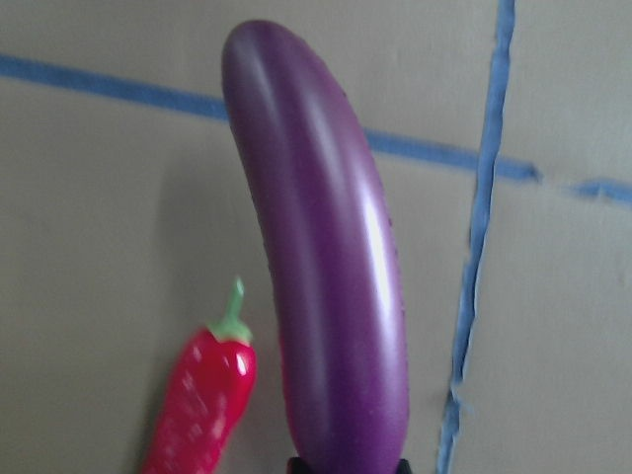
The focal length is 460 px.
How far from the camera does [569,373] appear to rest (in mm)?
229

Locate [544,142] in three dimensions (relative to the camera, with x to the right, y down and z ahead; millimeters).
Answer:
(116, -50, 234)

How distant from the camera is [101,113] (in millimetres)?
213

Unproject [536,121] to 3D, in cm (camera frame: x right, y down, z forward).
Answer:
(11.2, -6.0, 23.4)

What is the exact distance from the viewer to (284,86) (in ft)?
0.418

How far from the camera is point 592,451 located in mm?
229

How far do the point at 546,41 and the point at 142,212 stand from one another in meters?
0.220

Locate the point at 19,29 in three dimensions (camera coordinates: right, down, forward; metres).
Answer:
(-0.138, -0.098, 0.211)

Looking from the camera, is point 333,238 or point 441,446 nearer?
point 333,238

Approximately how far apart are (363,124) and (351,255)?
0.397ft

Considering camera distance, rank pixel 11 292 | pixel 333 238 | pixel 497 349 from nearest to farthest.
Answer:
pixel 333 238 → pixel 11 292 → pixel 497 349

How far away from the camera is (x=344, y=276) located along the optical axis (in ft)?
0.400

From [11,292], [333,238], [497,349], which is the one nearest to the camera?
[333,238]

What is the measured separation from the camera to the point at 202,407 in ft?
0.599

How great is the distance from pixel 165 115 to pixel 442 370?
180mm

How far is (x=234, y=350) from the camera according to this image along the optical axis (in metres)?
0.186

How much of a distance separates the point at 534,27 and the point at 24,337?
289 mm

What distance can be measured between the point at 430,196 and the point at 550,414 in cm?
12.4

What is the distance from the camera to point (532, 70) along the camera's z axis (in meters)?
0.235

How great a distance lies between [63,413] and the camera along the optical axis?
0.204 meters

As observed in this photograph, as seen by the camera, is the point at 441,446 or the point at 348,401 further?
the point at 441,446

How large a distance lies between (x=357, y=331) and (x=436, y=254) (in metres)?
0.115

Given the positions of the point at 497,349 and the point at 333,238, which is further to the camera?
the point at 497,349
